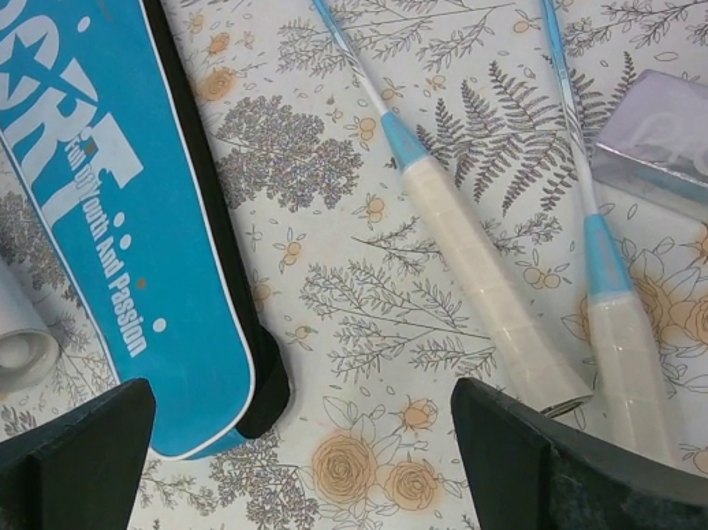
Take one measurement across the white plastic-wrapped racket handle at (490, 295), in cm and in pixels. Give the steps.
True span ≈ 15.9 cm
Edge pixels: (406, 167), (566, 411)
Span in the image = √((566 - 406)² + (411 - 167)²) = 292 px
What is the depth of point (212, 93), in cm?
42.2
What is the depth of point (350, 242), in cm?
34.3
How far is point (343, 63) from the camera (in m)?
0.375
